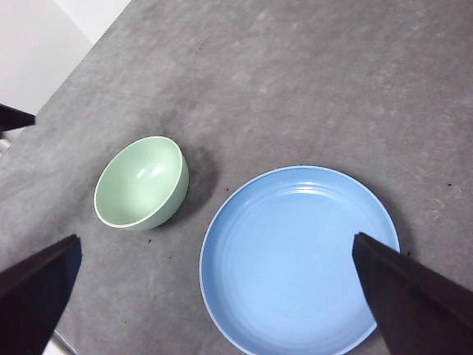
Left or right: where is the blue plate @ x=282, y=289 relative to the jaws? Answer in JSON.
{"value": "right"}
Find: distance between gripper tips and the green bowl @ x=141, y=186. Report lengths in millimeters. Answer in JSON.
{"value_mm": 436}
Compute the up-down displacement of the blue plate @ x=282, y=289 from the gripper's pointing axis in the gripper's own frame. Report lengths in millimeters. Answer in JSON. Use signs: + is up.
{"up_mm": -186}
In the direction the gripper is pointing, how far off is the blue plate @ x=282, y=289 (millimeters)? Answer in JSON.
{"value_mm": 193}
